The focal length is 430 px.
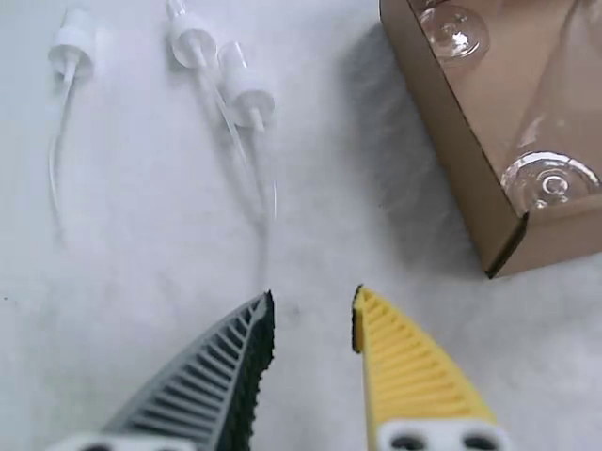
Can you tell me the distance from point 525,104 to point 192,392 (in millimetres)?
183

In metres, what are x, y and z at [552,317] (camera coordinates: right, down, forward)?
(0.097, 0.035, 0.161)

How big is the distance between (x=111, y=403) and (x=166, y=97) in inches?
5.83

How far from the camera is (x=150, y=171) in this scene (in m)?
0.208

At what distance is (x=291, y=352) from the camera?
0.168m

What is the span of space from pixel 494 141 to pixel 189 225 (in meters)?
0.141

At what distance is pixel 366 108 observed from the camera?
0.674 ft

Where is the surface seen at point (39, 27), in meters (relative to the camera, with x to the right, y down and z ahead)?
(-0.154, -0.118, 0.258)

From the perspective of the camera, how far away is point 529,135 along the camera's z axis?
186 millimetres

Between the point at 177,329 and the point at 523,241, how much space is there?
0.133 m

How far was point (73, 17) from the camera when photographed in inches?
9.46

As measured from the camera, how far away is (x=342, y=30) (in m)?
0.226

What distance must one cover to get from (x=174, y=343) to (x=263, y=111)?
113 mm

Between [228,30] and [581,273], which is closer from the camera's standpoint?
[581,273]

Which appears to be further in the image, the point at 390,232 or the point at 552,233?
the point at 390,232

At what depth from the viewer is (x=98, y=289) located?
18.9 centimetres

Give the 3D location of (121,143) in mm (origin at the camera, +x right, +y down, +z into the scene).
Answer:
(-87, -40, 217)

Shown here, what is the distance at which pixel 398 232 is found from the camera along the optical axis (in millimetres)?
180

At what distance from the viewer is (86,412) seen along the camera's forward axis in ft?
0.559
